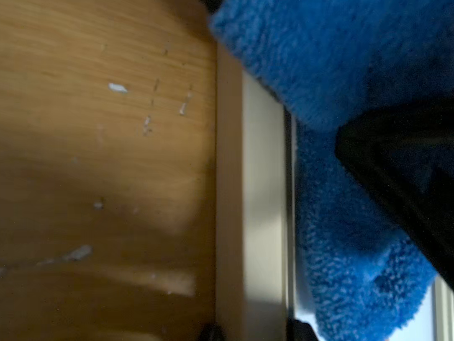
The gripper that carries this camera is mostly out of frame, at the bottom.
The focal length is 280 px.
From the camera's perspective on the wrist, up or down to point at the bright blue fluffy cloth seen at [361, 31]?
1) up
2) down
1) up
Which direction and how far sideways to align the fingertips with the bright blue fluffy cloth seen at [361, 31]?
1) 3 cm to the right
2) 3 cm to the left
1) 3 cm to the right
